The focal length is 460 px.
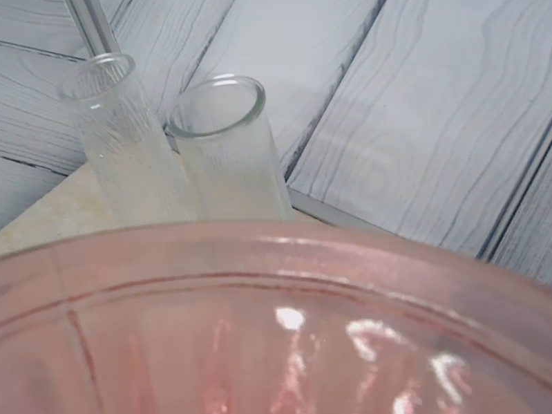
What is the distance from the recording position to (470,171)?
390mm

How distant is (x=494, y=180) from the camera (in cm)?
38.2

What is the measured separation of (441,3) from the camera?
1.250 feet

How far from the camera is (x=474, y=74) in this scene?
0.37m

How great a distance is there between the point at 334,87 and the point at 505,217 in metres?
0.18

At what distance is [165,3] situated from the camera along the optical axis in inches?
21.45

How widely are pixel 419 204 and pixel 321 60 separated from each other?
15.3 centimetres

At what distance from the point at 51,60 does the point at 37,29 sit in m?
0.04

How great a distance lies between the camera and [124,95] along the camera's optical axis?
35.4 cm

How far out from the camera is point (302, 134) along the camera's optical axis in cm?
48.5

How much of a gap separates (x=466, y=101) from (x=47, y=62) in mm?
501

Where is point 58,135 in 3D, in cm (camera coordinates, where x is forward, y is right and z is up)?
(60.3, -29.4, 8.9)

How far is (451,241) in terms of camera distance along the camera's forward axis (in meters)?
0.42

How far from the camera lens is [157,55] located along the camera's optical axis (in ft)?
1.88

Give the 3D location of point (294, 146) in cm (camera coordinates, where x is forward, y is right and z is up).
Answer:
(49.2, 1.7, 5.8)

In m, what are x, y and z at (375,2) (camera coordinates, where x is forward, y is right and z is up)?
(0.406, 0.080, 0.158)
